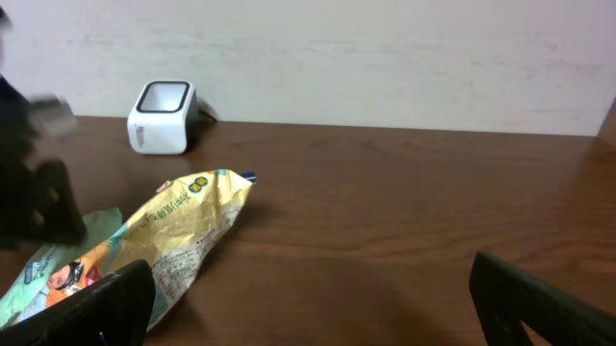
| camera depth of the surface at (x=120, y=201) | 39.1 cm |
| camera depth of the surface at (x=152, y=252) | 25.1 cm |
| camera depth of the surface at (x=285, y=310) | 26.7 cm |
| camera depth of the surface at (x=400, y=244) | 33.6 cm |
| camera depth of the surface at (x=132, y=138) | 47.5 cm |
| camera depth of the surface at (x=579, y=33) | 51.1 cm |
